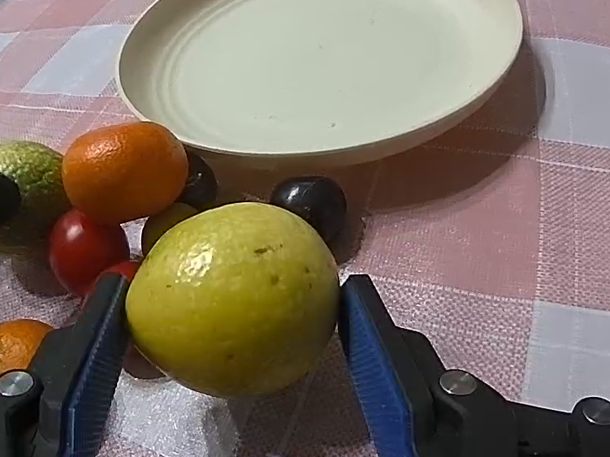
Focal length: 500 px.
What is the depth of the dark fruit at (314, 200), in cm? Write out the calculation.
Physical size: about 2.3 cm
Opposite edges: (285, 180), (344, 222)
Apparent size = sqrt((344 - 285)^2 + (222 - 180)^2) = 72 px
Depth = focal length * physical size / apparent size = 500 * 2.3 / 72 = 16.0 cm
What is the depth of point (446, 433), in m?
0.067
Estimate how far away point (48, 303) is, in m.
0.174
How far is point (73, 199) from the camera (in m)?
0.152
